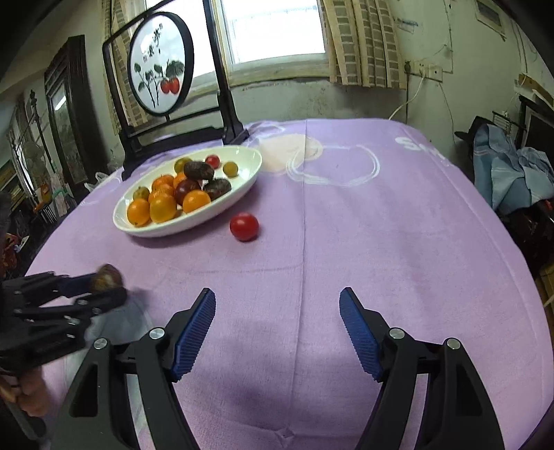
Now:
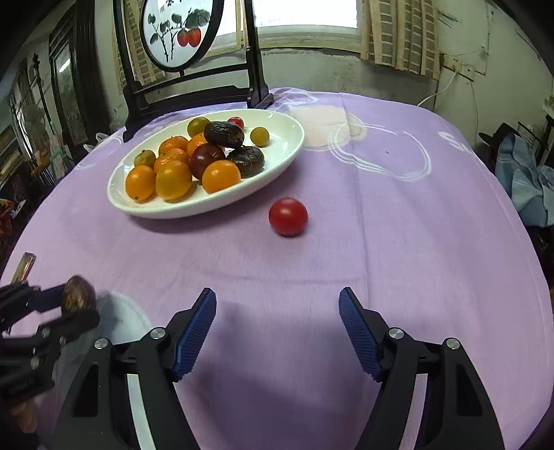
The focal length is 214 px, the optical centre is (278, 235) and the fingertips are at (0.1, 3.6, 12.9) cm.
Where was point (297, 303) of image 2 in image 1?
[248, 286]
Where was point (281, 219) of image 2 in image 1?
[238, 228]
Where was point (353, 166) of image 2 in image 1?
[302, 182]
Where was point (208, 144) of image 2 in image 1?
[187, 179]
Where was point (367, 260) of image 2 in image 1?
[305, 251]
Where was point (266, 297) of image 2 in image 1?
[226, 284]
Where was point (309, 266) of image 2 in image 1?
[259, 260]
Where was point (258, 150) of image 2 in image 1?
[226, 181]
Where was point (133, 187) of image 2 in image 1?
[132, 215]
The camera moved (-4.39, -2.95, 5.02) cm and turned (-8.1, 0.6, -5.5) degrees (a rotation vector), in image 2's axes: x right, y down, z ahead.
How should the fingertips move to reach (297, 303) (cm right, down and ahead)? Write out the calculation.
In image 1: (248, 286)
Lens distortion: small
Corrected for the turn = (248, 286) rotated by (8.1, -0.6, 5.5) degrees = (243, 252)
Parallax in x = 243 - 297 = -54 px
Pixels from centre = 243 - 278 = -35 px
Depth = (focal length × move right - pixels from centre × move ahead) / parallax = (214 × (-4.39) - (-35) × 5.02) / (-54) = (-939.46 - (-175.7)) / (-54) = -763.76 / (-54) = 14.1 cm
Right of the camera = (x - centre x) × depth / focal length = (297 - 278) × 14.1 / 214 = 1.3 cm
Down from the camera = (y - centre y) × depth / focal length = (303 - 235) × 14.1 / 214 = 4.5 cm
Offset = (right, down, depth) - fingertips = (1.3, 4.5, 14.1) - (0.1, 3.6, 12.9) = (1.2, 0.9, 1.2) cm
Between the fingers? maybe
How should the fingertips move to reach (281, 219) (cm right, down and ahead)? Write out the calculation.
In image 1: (238, 228)
Lens distortion: small
Corrected for the turn = (238, 228) rotated by (8.1, -0.6, 5.5) degrees = (237, 193)
Parallax in x = 237 - 281 = -44 px
Pixels from centre = 237 - 278 = -41 px
Depth = (focal length × move right - pixels from centre × move ahead) / parallax = (214 × (-4.39) - (-41) × 5.02) / (-44) = (-939.46 - (-205.82)) / (-44) = -733.64 / (-44) = 16.7 cm
Right of the camera = (x - centre x) × depth / focal length = (281 - 278) × 16.7 / 214 = 0.2 cm
Down from the camera = (y - centre y) × depth / focal length = (219 - 235) × 16.7 / 214 = -1.2 cm
Offset = (right, down, depth) - fingertips = (0.2, -1.2, 16.7) - (0.1, 3.6, 12.9) = (0.1, -4.8, 3.8) cm
Between the fingers? no
